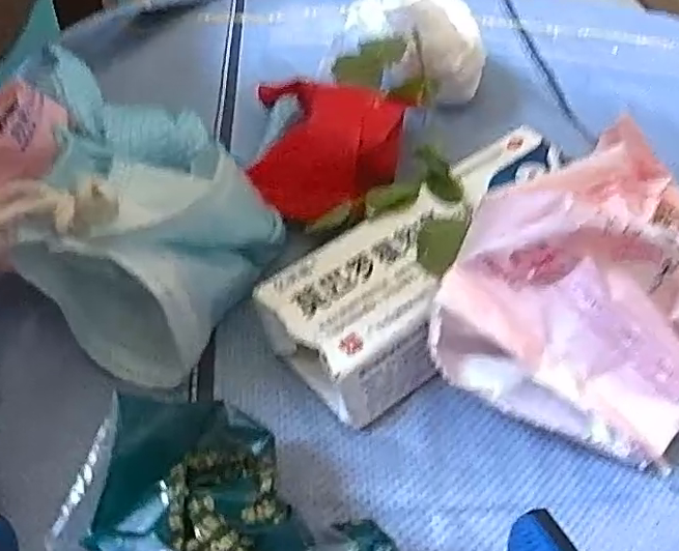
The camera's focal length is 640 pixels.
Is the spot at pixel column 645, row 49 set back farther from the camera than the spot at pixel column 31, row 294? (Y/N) Y
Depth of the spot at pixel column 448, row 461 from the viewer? about 17.2 cm
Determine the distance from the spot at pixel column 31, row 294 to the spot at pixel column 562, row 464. about 18.3 cm
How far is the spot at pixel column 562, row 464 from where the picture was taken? about 17.2 cm
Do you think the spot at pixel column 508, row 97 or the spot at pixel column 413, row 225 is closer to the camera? the spot at pixel column 413, row 225
